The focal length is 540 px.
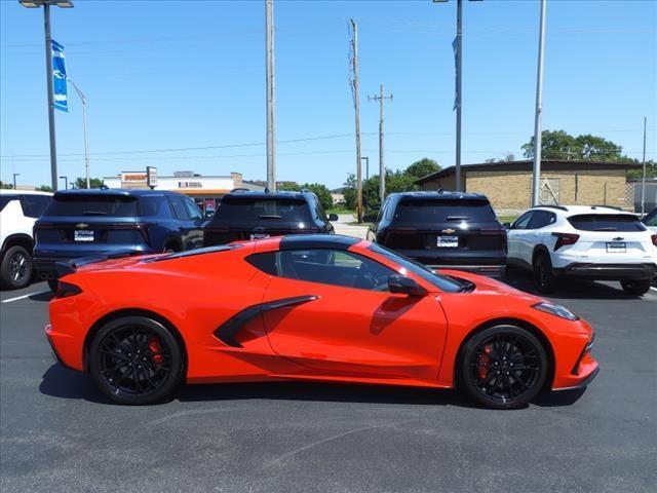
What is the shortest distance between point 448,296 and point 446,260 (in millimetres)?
3691

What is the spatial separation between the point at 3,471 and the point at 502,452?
3017mm

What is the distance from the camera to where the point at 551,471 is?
124 inches

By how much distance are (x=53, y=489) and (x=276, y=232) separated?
197 inches

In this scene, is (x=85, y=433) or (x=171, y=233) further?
(x=171, y=233)

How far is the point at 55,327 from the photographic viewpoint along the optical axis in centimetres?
417

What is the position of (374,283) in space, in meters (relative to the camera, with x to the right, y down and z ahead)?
(0.35, 0.29, 4.14)

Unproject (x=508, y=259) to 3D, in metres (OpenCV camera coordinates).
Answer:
(3.68, 0.26, 11.05)

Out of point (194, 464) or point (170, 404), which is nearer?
point (194, 464)

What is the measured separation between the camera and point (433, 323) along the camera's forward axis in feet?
13.0

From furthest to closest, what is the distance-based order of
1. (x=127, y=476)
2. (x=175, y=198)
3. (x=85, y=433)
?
(x=175, y=198)
(x=85, y=433)
(x=127, y=476)

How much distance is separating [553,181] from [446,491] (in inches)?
1563

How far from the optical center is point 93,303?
4.08m

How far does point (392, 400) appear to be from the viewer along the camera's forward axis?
4.23 m

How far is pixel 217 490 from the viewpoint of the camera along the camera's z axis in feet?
9.76

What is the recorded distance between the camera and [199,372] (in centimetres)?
410

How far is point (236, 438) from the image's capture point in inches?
142

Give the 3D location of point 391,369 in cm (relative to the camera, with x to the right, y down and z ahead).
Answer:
(47, 91, 400)

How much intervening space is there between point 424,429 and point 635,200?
46426 mm

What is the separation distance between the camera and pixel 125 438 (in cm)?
362

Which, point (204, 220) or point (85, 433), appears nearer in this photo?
point (85, 433)

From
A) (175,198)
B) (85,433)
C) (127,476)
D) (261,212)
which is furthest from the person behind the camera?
(175,198)

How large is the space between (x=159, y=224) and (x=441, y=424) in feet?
20.1
